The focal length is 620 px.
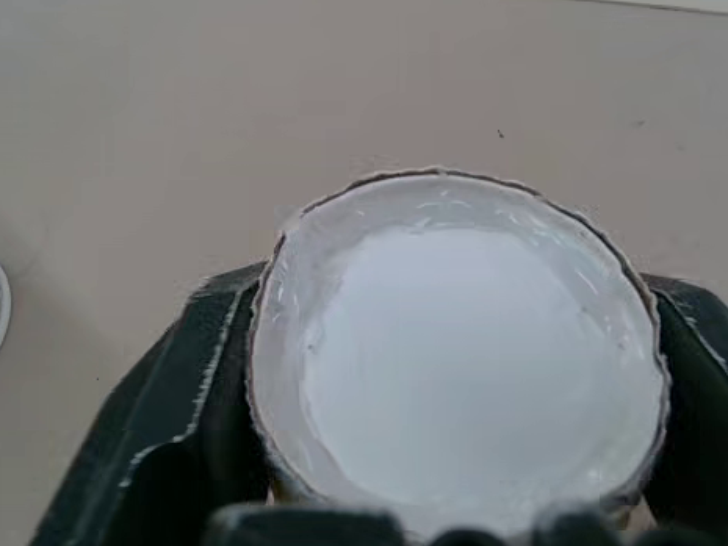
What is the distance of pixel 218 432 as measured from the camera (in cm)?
6.4

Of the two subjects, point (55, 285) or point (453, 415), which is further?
point (55, 285)

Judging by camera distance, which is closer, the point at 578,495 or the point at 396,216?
the point at 578,495

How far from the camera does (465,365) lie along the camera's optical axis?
74 millimetres

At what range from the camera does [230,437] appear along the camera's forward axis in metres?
0.067

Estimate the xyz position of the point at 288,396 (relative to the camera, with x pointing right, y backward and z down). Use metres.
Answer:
(-0.008, -0.071, 0.014)

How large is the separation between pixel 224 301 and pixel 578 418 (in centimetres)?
4.5

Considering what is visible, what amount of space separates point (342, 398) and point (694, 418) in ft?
0.128

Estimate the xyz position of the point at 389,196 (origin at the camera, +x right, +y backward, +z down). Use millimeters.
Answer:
(4, -88, -11)

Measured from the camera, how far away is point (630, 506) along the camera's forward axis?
6.3 cm

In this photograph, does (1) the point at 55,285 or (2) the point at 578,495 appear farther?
(1) the point at 55,285

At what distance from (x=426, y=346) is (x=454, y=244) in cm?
1.6

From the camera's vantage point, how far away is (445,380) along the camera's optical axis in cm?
7.3

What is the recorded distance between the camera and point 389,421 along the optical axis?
7.0 cm

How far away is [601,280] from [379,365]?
0.030m

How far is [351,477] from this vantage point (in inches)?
2.61

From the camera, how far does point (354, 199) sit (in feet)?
0.287

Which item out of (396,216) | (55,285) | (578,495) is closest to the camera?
(578,495)

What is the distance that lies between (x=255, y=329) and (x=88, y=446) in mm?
22

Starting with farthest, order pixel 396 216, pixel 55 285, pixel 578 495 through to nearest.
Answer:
pixel 55 285
pixel 396 216
pixel 578 495

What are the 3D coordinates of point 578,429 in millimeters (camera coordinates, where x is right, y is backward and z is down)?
(24, -67, 17)

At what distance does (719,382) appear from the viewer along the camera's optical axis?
0.064 metres

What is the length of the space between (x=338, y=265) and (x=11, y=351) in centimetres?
13.8
